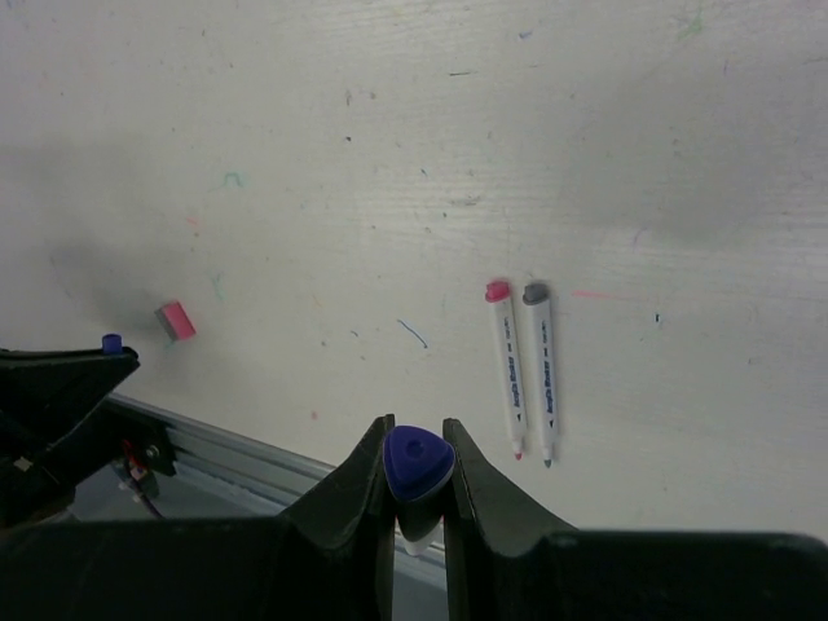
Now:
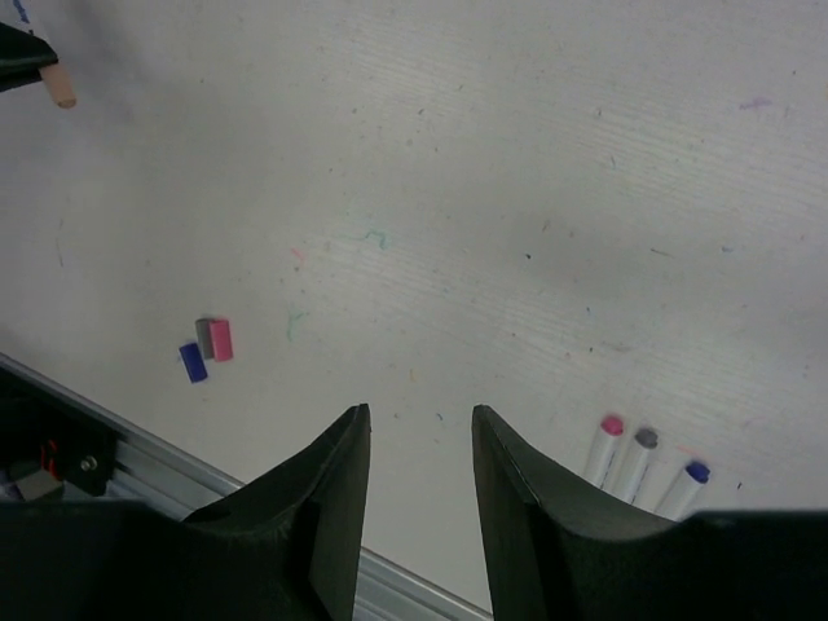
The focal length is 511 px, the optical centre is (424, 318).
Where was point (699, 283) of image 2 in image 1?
[514, 91]
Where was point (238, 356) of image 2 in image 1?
[198, 329]
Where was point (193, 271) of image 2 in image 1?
[138, 267]
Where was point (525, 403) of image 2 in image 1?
[414, 294]
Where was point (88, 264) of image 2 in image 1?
[82, 289]
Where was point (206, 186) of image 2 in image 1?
[110, 188]
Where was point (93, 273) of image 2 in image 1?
[88, 295]
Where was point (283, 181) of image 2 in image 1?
[151, 157]
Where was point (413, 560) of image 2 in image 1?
hidden
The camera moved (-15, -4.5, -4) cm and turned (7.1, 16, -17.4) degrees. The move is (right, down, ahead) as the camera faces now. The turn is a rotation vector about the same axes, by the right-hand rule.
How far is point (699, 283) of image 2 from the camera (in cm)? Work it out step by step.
Match in image 1: (514, 91)
Lens distortion: small
Without the rotation = (514, 91) rotated by (-7.1, -16, 17.4) degrees = (422, 181)
Shift in x = 422 - 699 = -277 px
Pixels from centre = 422 - 424 = -2 px
Depth = (focal length * move right - pixels from centre * move ahead) / shift = (511 * (-15) - (-2) * (-4)) / (-277) = (-7665 - 8) / (-277) = -7673 / (-277) = 27.7 cm
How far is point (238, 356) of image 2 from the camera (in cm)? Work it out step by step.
Match in image 1: (198, 329)
Lens distortion: small
Without the rotation = (198, 329) rotated by (-7.1, -16, 17.4) degrees = (-3, 294)
Shift in x = -3 - 238 = -241 px
Pixels from centre = -3 - 424 = -427 px
Depth = (focal length * move right - pixels from centre * move ahead) / shift = (511 * (-15) - (-427) * (-4)) / (-241) = (-7665 - 1708) / (-241) = -9373 / (-241) = 38.9 cm
